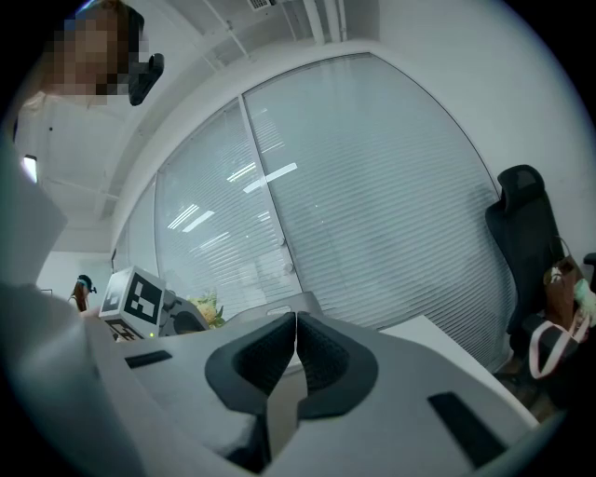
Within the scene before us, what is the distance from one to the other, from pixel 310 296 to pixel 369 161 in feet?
1.811

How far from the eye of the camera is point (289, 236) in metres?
0.552

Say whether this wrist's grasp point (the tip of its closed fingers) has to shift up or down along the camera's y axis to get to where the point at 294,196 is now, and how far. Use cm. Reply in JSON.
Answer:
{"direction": "up", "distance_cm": 23.3}

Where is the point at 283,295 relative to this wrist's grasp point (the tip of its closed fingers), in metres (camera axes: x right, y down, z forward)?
(-0.054, 0.173, 0.438)

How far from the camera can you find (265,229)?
1.929 feet

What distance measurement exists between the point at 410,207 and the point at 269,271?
0.610m

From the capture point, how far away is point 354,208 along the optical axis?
1.626 ft

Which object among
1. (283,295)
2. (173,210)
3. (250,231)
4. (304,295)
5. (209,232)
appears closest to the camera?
(304,295)

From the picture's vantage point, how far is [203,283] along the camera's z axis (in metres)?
0.678

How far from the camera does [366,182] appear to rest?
1.602 feet

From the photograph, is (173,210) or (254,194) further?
(173,210)

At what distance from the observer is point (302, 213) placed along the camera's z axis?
54.5 centimetres

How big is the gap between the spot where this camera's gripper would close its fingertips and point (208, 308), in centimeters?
36.4

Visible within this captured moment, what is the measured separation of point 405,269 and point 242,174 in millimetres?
831

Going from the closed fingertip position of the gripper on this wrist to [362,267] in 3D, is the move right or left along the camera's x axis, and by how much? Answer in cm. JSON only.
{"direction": "right", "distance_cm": 23.7}

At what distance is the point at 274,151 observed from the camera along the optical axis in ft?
1.979

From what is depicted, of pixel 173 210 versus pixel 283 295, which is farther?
pixel 173 210

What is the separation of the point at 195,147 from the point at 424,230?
4.868 ft

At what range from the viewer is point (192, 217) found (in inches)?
29.08

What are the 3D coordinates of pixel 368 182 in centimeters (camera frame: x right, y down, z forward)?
(26.8, -22.3, 48.6)

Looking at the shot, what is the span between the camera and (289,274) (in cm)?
53.3

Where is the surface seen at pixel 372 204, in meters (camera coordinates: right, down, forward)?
(0.273, -0.132, 0.479)

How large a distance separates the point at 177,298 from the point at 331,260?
0.457m

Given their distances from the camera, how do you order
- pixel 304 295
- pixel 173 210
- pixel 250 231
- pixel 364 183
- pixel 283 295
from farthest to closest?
1. pixel 173 210
2. pixel 250 231
3. pixel 283 295
4. pixel 364 183
5. pixel 304 295

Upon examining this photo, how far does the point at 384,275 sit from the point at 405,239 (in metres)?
0.152

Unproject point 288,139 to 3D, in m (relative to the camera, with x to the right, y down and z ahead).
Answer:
(-0.049, -0.483, 0.589)

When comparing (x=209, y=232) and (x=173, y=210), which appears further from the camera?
(x=173, y=210)
